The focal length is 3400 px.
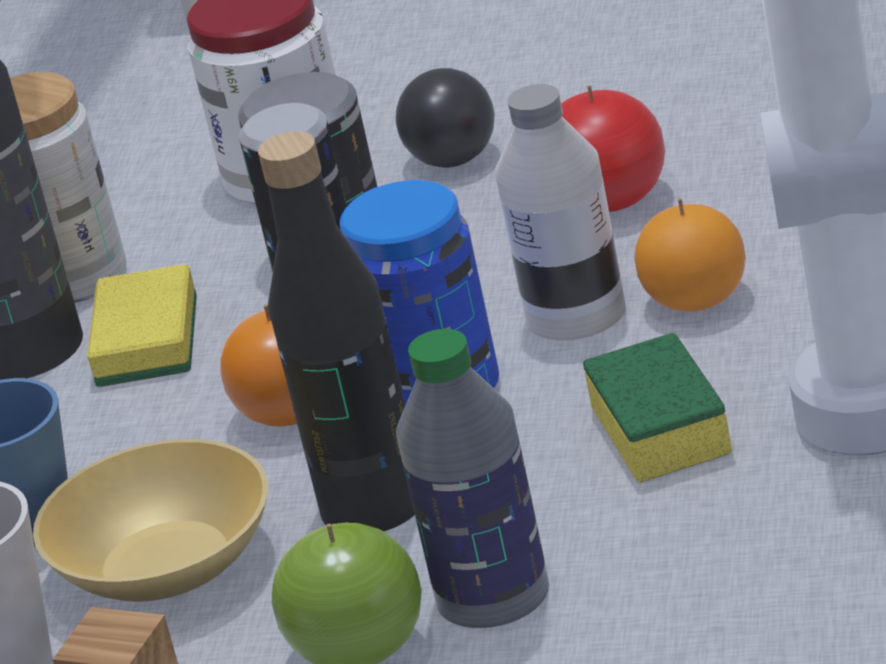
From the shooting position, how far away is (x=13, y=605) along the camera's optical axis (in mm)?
1767

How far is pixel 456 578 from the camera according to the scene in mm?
1761

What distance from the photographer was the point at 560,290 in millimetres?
1977

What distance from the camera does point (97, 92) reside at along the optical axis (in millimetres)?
2385

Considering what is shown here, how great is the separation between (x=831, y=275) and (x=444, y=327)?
236mm

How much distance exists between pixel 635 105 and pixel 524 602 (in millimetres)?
426

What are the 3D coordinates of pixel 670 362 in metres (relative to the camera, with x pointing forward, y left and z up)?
(1.893, -0.127, -0.017)

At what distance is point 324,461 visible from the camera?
184.6cm

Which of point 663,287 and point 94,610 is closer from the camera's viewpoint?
point 94,610

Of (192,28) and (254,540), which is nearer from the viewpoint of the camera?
(254,540)

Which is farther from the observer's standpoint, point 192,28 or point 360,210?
point 192,28

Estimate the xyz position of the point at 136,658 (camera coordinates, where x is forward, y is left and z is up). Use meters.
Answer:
(1.737, 0.157, -0.167)

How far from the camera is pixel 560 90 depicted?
7.412 feet

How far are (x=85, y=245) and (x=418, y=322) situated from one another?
0.989ft

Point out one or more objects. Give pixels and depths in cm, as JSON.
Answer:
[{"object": "sponge", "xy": [658, 407], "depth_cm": 185.8}]

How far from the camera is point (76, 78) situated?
2.409 metres

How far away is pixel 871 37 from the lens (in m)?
2.240

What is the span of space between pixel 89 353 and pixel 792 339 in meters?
0.422
